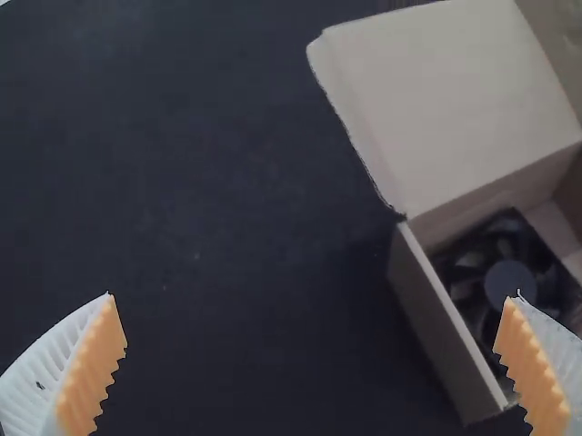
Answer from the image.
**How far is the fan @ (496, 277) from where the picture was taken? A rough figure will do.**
Maybe 34cm.

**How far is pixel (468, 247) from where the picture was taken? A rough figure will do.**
Maybe 36cm.

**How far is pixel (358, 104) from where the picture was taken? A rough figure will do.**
Maybe 29cm.

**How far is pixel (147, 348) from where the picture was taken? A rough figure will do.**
Maybe 35cm.

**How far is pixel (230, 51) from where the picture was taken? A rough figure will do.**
Maybe 49cm.

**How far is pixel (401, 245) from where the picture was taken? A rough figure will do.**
Maybe 30cm.

